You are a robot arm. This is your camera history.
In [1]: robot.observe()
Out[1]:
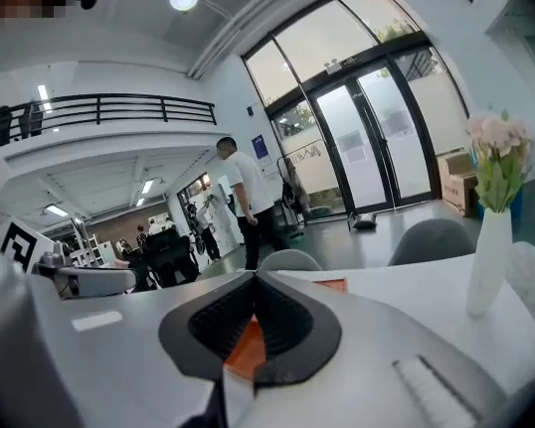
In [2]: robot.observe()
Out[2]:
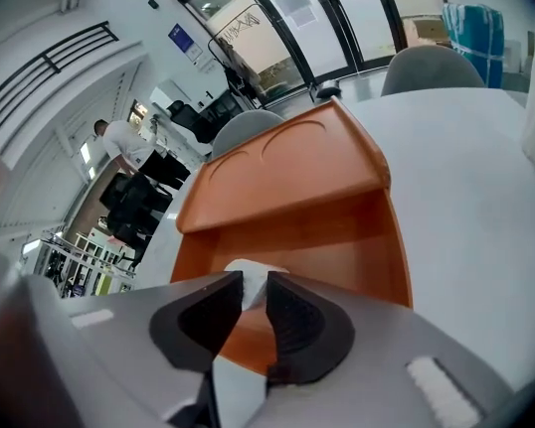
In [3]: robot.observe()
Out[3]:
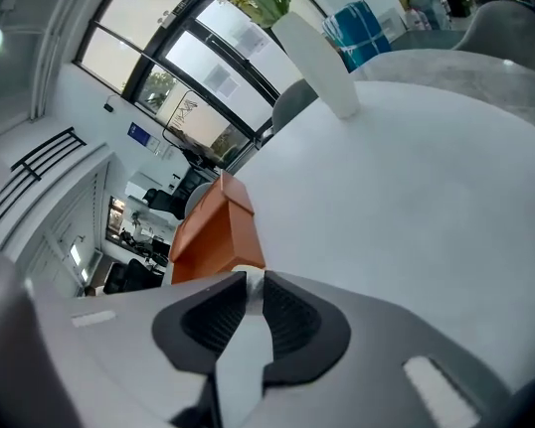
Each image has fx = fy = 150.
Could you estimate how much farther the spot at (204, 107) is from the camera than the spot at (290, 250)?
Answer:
It's 1.79 m farther away.
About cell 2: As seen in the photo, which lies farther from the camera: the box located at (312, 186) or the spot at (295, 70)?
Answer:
The spot at (295, 70), I'd say.
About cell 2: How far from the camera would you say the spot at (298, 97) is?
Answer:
1.90 m from the camera.
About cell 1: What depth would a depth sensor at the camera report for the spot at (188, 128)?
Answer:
I'd estimate 2.30 m.
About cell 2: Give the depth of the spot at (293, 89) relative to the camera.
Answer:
That's 1.95 m.
